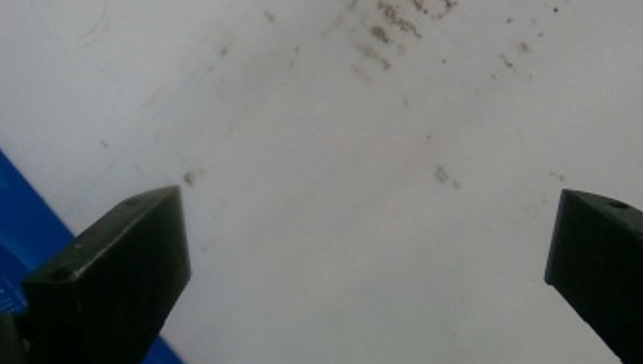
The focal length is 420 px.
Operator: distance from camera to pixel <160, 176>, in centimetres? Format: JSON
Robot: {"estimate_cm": 25.0}
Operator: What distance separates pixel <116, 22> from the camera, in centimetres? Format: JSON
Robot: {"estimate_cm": 24.3}
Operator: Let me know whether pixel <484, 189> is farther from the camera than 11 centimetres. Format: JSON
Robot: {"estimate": true}
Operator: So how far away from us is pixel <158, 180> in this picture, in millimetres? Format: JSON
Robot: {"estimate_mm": 251}
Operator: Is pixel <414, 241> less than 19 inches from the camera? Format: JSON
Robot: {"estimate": true}
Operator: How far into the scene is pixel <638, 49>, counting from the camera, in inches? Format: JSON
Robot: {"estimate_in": 7.9}
